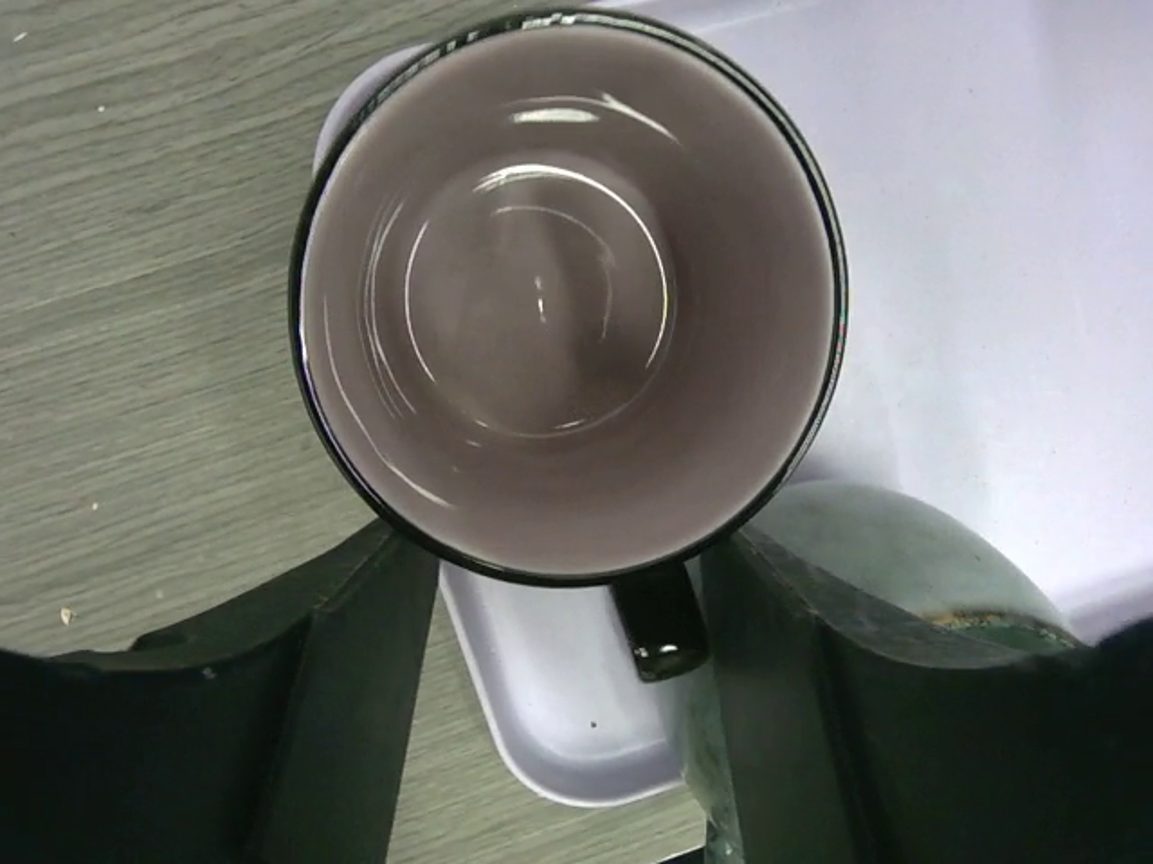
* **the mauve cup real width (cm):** 8.8
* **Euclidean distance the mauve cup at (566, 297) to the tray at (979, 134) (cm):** 13.8
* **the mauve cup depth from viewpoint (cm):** 15.6
